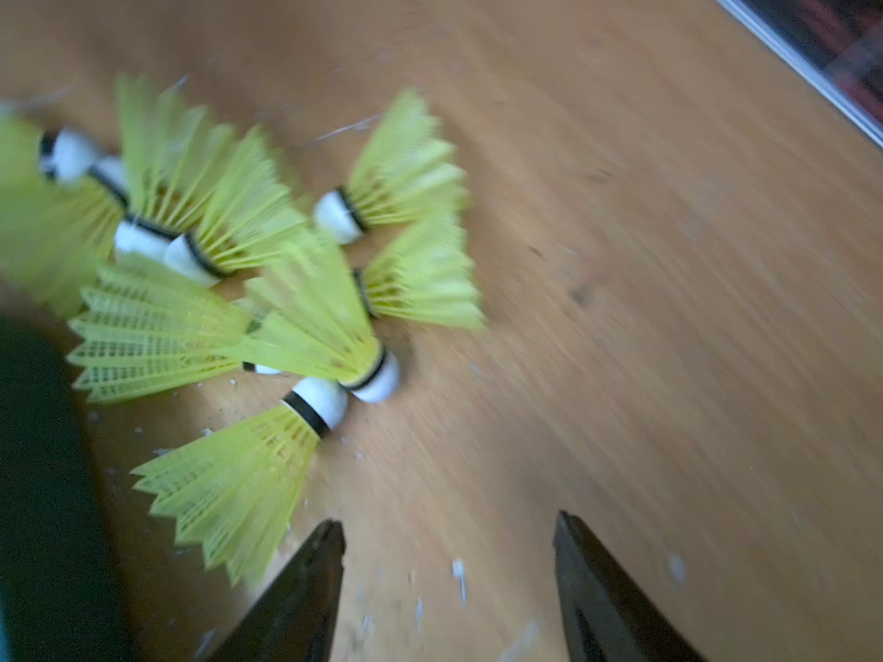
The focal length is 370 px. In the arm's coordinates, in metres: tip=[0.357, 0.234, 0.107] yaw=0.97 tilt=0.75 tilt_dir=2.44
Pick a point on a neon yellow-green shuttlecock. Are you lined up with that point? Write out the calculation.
Neon yellow-green shuttlecock: at (416, 281)
Spot straight below the gripper: (418, 494)
Gap right in the image ~ -0.005 m
Gap up in the image ~ 0.092 m
Image right, in the arm's axes = (cos(yaw), sin(yaw)) = (cos(0.97), sin(0.97)) = (0.565, 0.825)
Image up, in the arm's axes = (-sin(yaw), cos(yaw)) = (-0.825, 0.565)
Move = gap right * image right + gap up * image up = -0.005 * (0.565, 0.825) + 0.092 * (-0.825, 0.565) = (-0.079, 0.048) m
Goal = tip + move = (0.357, 0.234) + (-0.079, 0.048) = (0.278, 0.282) m
Length of the move = sqrt((-0.079)**2 + 0.048**2) = 0.092 m
Lined up (within 0.02 m)? 0.092 >= 0.02, so no
